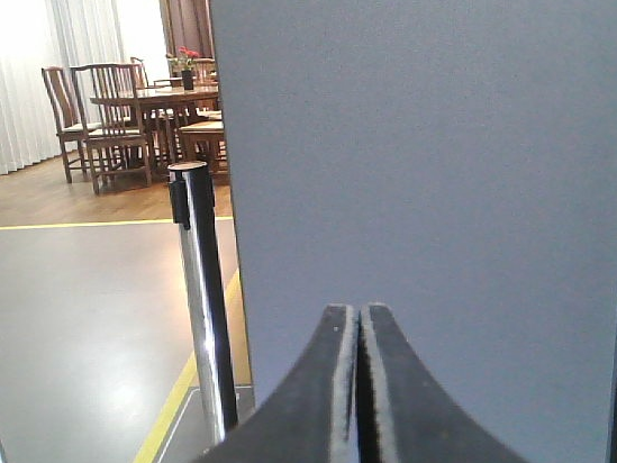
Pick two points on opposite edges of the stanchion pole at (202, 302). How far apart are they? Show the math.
Real span ≈ 5.5 cm
Opposite edges: (189, 305), (222, 300)
Apparent span = √((222 − 189)² + (305 − 300)²) = 33 px
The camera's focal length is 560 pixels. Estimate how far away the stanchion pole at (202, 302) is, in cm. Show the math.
Distance from the camera = focal length × real span ÷ apparent span = 560 × 5.5 ÷ 33 = 93.3 cm
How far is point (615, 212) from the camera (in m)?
0.530
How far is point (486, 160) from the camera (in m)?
0.525
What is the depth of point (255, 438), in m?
0.070
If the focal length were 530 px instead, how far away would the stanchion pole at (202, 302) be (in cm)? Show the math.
Distance from the camera = focal length × real span ÷ apparent span = 530 × 5.5 ÷ 33 = 88.3 cm
